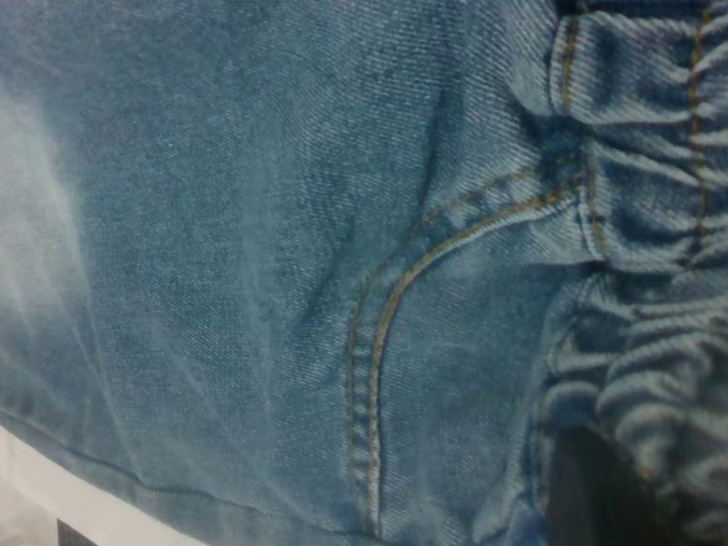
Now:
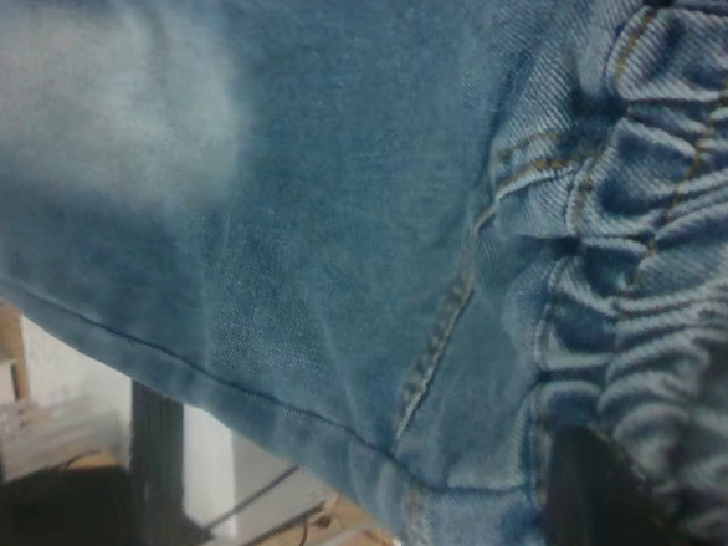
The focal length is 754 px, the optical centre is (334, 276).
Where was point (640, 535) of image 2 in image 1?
on the gripper
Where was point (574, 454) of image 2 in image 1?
on the gripper
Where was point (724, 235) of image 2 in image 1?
out of view
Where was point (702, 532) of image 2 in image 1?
on the gripper
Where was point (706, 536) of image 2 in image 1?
on the gripper
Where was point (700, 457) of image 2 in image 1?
on the gripper
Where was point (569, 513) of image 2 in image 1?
on the gripper
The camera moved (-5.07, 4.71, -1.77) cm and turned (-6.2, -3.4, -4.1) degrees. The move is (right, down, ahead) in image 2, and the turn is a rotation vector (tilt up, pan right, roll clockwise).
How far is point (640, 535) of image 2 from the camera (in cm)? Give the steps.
Match in image 1: it moves with the camera, so can't triangulate
Depth by eye ≈ 8.7 cm
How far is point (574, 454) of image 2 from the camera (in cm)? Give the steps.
Match in image 1: it moves with the camera, so can't triangulate
Depth by eye ≈ 10.9 cm
